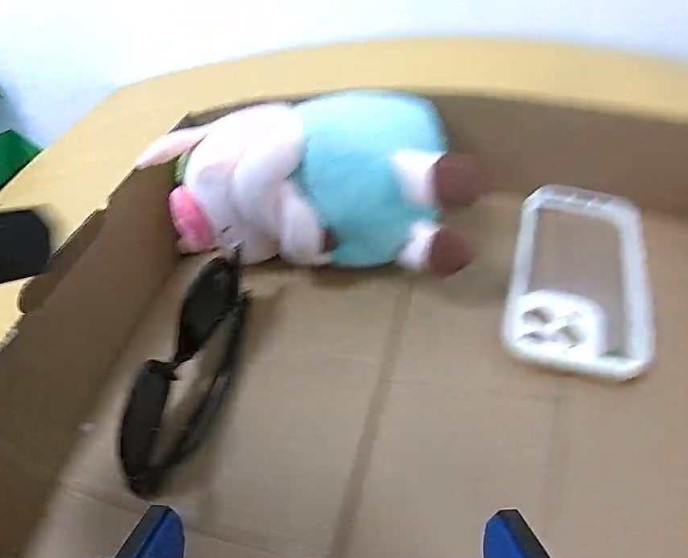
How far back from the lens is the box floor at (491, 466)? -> 20.6cm
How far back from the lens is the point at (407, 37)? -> 74.4cm
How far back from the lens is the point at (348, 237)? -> 29.4cm
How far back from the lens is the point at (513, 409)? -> 22.6cm
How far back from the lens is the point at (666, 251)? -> 29.2cm
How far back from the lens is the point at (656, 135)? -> 28.5cm
